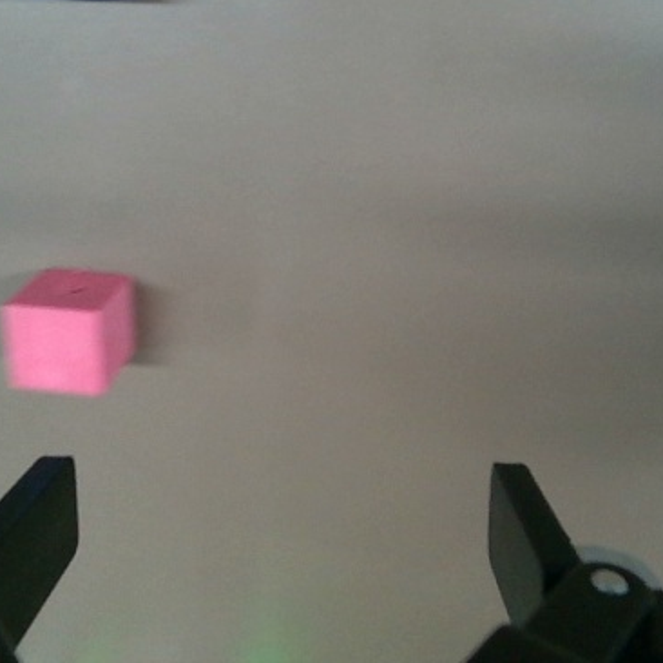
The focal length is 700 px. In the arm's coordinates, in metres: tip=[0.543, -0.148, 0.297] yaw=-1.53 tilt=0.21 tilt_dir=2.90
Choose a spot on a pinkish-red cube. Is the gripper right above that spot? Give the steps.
Pinkish-red cube: pixel (66, 326)
Spot straight below the gripper: (340, 196)
Gap right in the picture ≈ -0.168 m
Gap up in the picture ≈ -0.070 m
Picture right, in the arm's axes = (cos(yaw), sin(yaw)) = (cos(-1.53), sin(-1.53)) = (0.041, -0.999)
Picture up, in the arm's axes = (-sin(yaw), cos(yaw)) = (0.999, 0.041)
Move = gap right · picture right + gap up · picture up = -0.168 · (0.041, -0.999) + (-0.070) · (0.999, 0.041) = (-0.077, 0.165) m
New position = tip + move = (0.543, -0.148) + (-0.077, 0.165) = (0.466, 0.017) m
Distance to move = √((-0.077)² + 0.165²) = 0.182 m
Lined up (within 0.02 m)? 0.182 ≥ 0.02, so no
